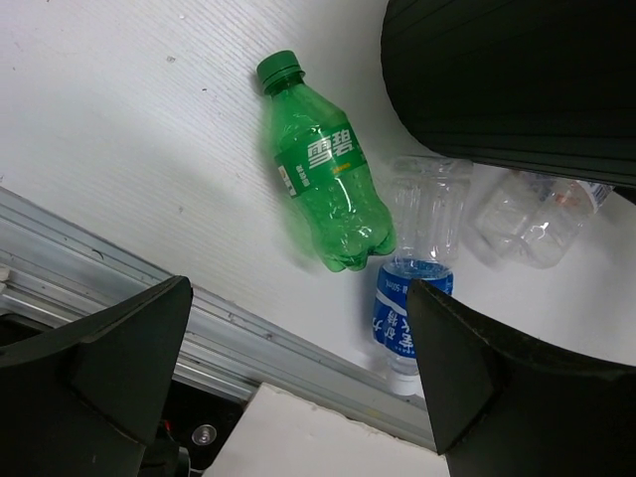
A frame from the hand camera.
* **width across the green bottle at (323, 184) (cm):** 6.0
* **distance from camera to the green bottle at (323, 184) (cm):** 26.1
